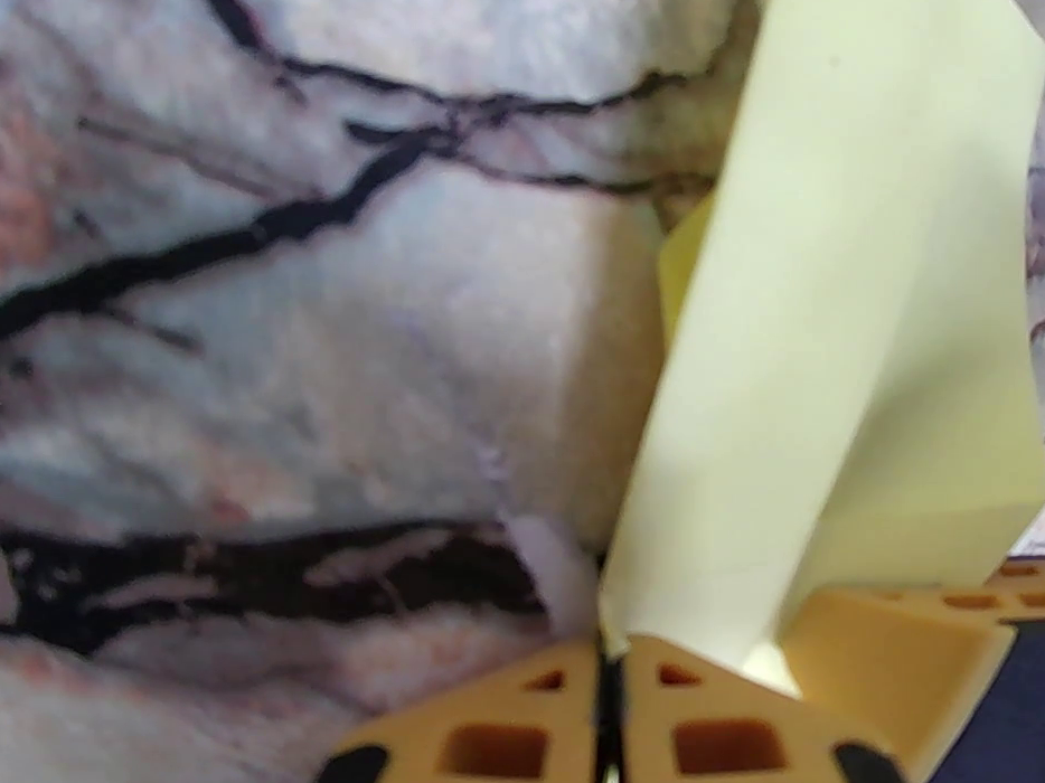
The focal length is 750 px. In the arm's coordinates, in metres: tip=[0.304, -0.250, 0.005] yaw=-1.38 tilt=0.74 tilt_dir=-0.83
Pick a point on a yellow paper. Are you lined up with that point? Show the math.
Yellow paper: pixel (790, 293)
Where the gripper would land if it went straight down: (572, 638)
Error right in the image ≈ 0.021 m
Error up in the image ≈ 0.046 m
Image right, in the arm's axes = (cos(yaw), sin(yaw)) = (cos(-1.38), sin(-1.38)) = (0.190, -0.982)
Image up, in the arm's axes = (-sin(yaw), cos(yaw)) = (0.982, 0.190)
Move = error right × image right + error up × image up = 0.021 × (0.190, -0.982) + 0.046 × (0.982, 0.190) = (0.049, -0.012) m
Goal = tip + move = (0.304, -0.250) + (0.049, -0.012) = (0.353, -0.262) m
Length of the move = √(0.049² + (-0.012)²) = 0.050 m
Lined up (within 0.02 m)? 0.050 ≥ 0.02, so no
